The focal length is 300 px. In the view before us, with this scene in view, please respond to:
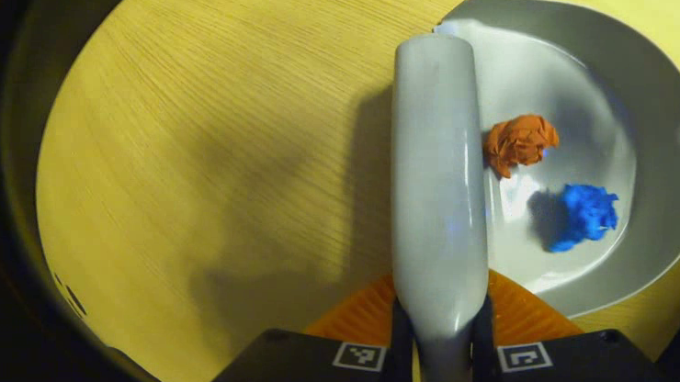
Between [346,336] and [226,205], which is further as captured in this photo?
[226,205]

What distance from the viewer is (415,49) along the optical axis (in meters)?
0.124

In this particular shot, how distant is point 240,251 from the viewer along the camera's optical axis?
0.675ft

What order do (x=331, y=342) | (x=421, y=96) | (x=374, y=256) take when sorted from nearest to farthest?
(x=331, y=342), (x=421, y=96), (x=374, y=256)

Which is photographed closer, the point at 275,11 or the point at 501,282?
the point at 501,282

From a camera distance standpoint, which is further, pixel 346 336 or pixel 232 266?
pixel 232 266

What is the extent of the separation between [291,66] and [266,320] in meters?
0.214

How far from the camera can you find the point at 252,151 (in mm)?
205

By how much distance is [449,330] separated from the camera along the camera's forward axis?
96 mm

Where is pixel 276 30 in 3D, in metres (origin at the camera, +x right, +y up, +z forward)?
(-0.064, 0.142, 0.208)

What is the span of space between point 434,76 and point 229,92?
16.4 cm

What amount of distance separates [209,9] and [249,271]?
26.7cm

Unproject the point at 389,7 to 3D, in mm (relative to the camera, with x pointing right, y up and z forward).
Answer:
(29, 165, 191)

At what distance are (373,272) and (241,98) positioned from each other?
0.553ft

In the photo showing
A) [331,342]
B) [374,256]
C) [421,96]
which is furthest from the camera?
[374,256]

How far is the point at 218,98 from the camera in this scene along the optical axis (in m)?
0.214

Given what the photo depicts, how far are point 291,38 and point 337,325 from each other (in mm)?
220

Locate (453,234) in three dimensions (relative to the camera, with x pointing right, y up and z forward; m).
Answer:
(0.042, -0.020, 0.105)

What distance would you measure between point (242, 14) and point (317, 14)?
0.078 m

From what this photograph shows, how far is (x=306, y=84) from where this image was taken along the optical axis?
200mm

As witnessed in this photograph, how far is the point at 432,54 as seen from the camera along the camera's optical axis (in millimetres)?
121

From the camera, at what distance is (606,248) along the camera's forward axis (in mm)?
142

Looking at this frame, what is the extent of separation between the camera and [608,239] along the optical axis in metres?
0.142
